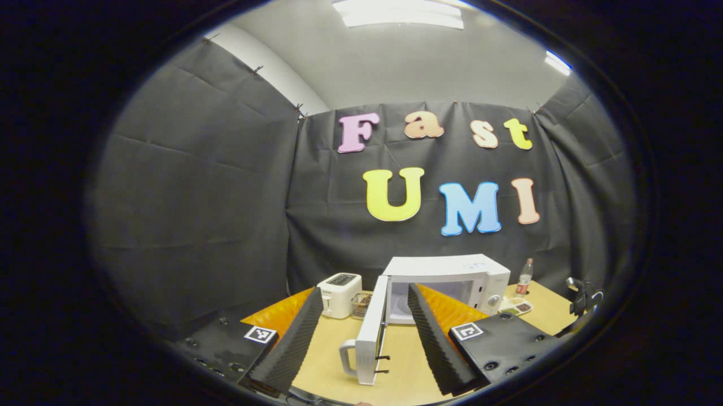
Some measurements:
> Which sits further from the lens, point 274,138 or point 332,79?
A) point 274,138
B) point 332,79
B
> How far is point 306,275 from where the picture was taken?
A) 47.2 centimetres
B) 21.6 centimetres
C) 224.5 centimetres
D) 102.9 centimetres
D
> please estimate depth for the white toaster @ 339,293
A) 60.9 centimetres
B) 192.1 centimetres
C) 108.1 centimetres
A
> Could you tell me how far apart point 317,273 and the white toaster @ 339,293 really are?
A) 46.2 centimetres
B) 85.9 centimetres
A
